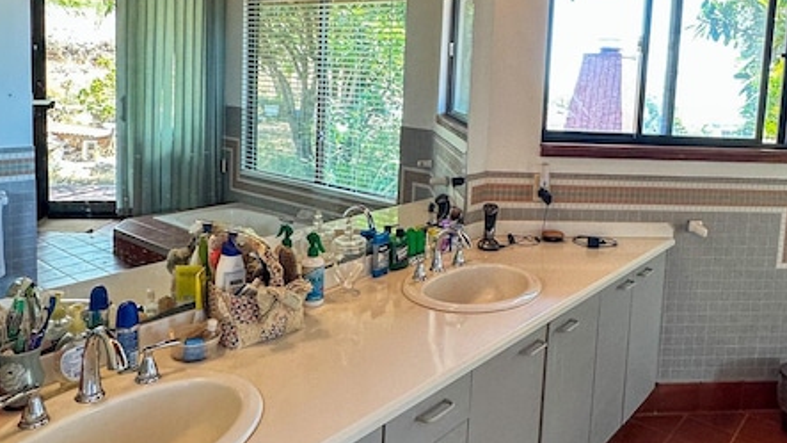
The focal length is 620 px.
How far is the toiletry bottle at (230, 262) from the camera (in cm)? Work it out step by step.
Opposite edges: (233, 233), (228, 291)
Real size: about 13.4 cm
Size in pixels = sqrt((233 - 228)^2 + (291 - 233)^2) = 58 px
Depth = focal length * real size / size in pixels = 620 * 13.4 / 58 = 143.2 cm
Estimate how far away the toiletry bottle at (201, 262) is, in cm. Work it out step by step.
Opposite edges: (202, 222), (199, 307)
Real size: about 20.1 cm
Size in pixels = sqrt((202 - 199)^2 + (307 - 222)^2) = 85 px
Depth = focal length * real size / size in pixels = 620 * 20.1 / 85 = 146.6 cm
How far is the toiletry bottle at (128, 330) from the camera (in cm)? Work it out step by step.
Opposite edges: (128, 300), (128, 368)
Real size: about 13.4 cm
Size in pixels = 368 - 300 = 68 px
Depth = focal length * real size / size in pixels = 620 * 13.4 / 68 = 122.2 cm
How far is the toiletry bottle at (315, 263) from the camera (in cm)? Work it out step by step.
Opposite edges: (315, 230), (313, 306)
Real size: about 20.6 cm
Size in pixels = sqrt((315 - 313)^2 + (306 - 230)^2) = 76 px
Depth = focal length * real size / size in pixels = 620 * 20.6 / 76 = 168.1 cm
